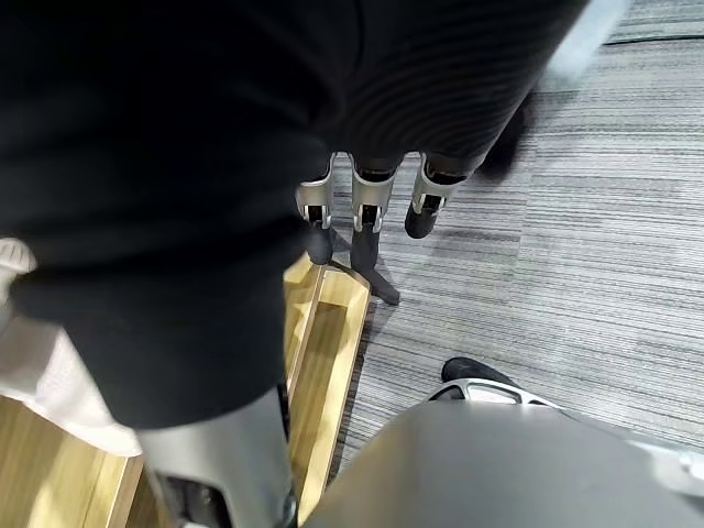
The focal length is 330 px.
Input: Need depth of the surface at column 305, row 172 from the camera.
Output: 55 millimeters
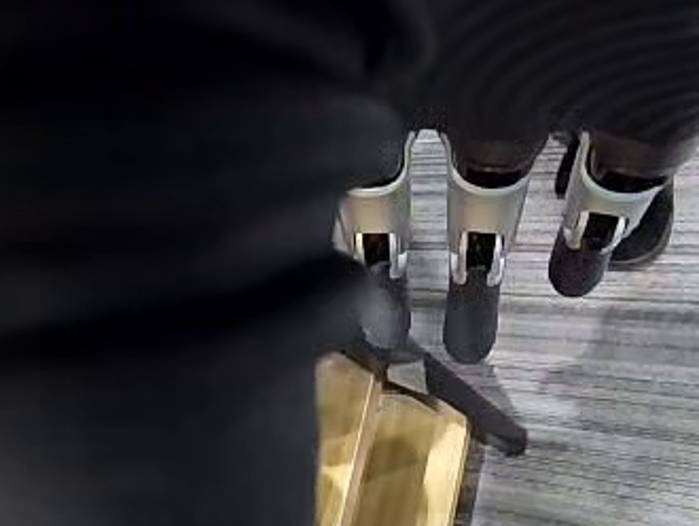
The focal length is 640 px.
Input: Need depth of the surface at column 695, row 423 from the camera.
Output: 475 millimeters
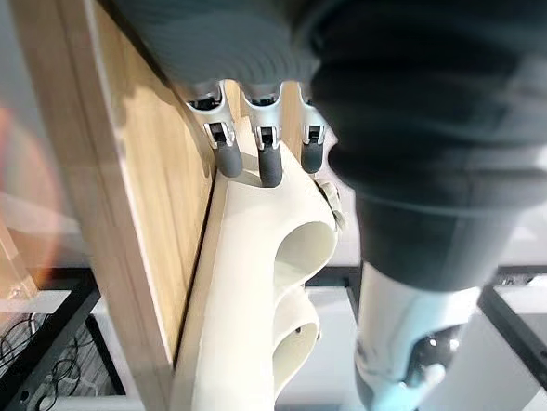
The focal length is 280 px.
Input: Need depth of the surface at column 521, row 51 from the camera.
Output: 40 millimeters
